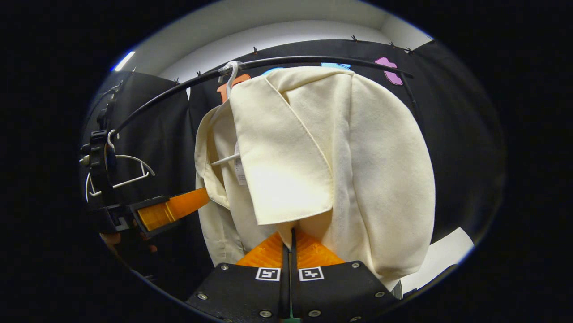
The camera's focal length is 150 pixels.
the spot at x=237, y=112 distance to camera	14.1cm
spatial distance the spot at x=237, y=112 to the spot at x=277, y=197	11.0cm
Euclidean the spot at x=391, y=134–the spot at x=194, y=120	122.9cm
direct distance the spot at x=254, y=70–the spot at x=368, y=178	107.9cm
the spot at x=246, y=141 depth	13.5cm
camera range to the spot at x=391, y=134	9.7cm
